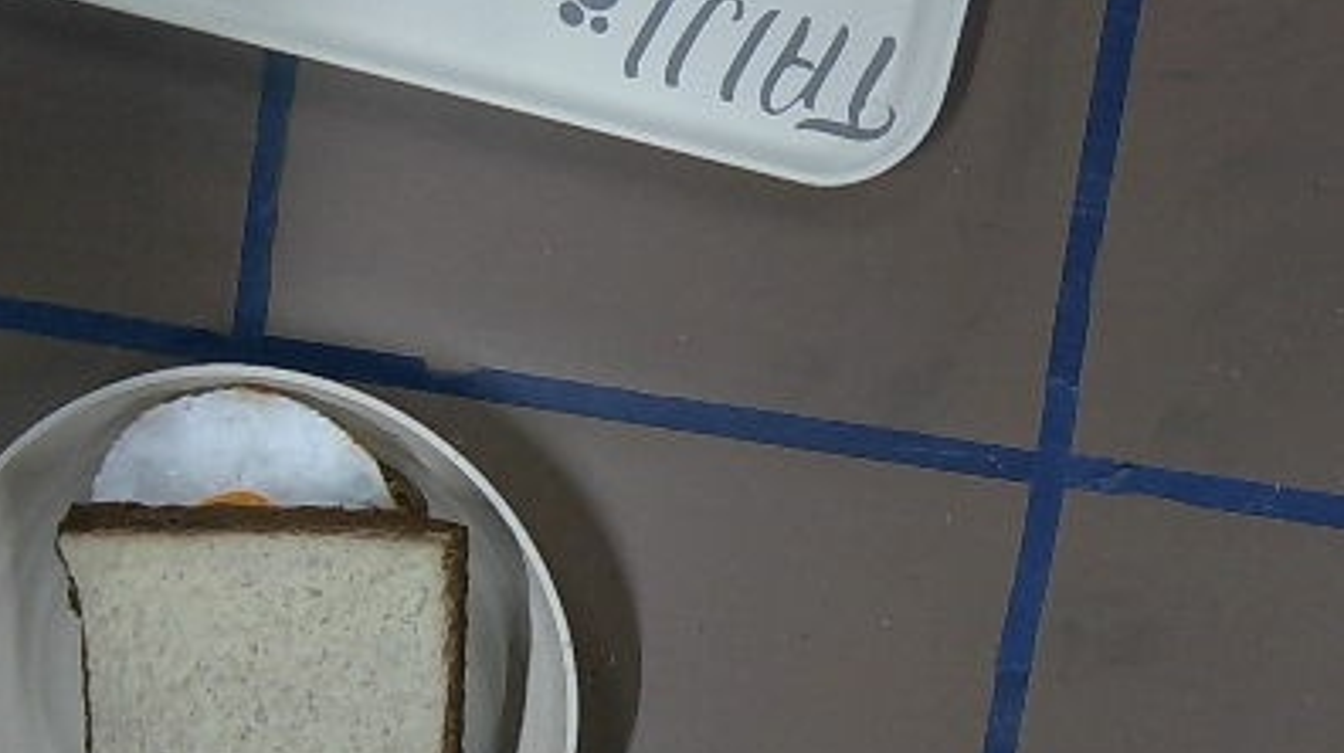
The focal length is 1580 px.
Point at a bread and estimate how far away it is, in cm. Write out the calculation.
Position in the image: (276, 652)
Edge pixels: (89, 729), (459, 729)
Apparent size = 459 − 89 = 370 px
Physical size ≈ 10.7 cm
Depth = focal length × physical size ÷ apparent size = 1580 × 10.7 ÷ 370 = 45.7 cm
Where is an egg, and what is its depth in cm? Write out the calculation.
Position in the image: (259, 449)
Edge pixels: (114, 444), (362, 448)
Apparent size = √((362 − 114)² + (448 − 444)²) = 248 px
Physical size ≈ 7.3 cm
Depth = focal length × physical size ÷ apparent size = 1580 × 7.3 ÷ 248 = 46.5 cm
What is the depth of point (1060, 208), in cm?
46.7
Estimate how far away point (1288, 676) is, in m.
0.477
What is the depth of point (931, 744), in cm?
48.4
